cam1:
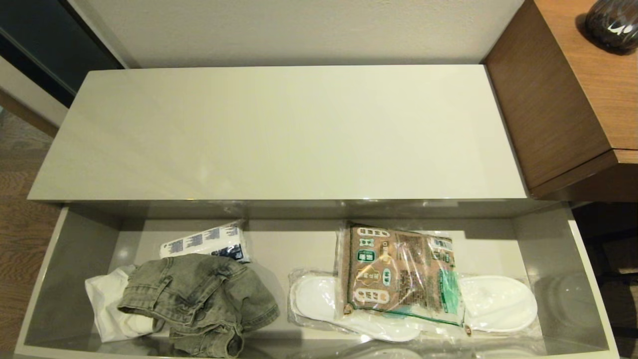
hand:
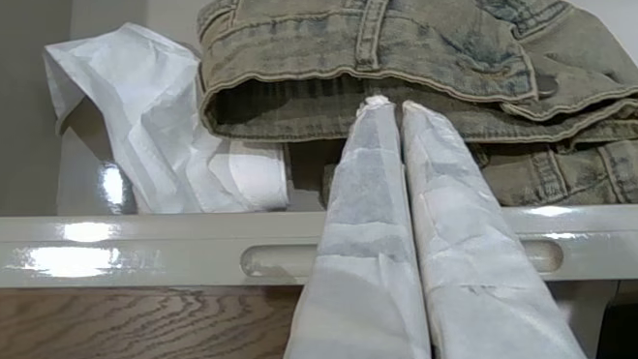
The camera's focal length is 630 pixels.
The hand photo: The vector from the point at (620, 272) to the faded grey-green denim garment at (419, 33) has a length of 15 cm.
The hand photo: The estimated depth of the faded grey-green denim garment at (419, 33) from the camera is 32 cm.
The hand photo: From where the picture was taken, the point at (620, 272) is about 24 cm away.
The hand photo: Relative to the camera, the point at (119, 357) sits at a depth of 86 cm.
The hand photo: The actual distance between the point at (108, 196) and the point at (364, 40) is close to 26 cm.
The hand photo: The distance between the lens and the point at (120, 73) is 41 cm.
